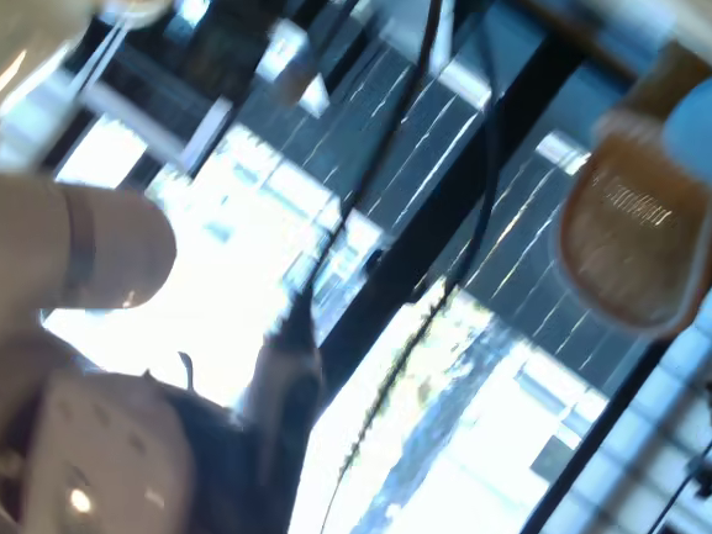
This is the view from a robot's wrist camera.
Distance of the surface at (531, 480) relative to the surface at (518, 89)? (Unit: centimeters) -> ~132 centimetres
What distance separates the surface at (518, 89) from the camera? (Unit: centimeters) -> ~257 centimetres
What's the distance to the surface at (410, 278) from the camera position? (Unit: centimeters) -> ~255 centimetres
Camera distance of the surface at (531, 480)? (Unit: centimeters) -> ~253 centimetres
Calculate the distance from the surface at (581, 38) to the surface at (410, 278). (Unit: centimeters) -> ~99 centimetres
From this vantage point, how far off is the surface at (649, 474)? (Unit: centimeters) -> ~239 centimetres
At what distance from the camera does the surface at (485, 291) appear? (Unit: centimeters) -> ~269 centimetres
